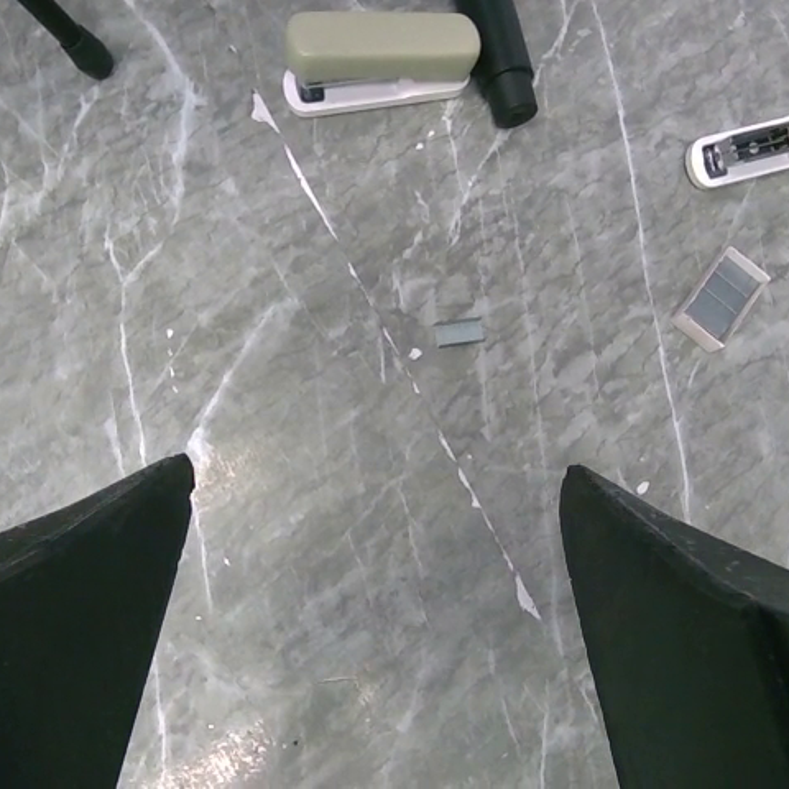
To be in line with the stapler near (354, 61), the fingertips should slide 2.1 centimetres left.
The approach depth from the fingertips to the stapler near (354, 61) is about 25.7 centimetres.
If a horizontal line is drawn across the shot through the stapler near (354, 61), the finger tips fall below it.
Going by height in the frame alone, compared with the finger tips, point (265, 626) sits lower.
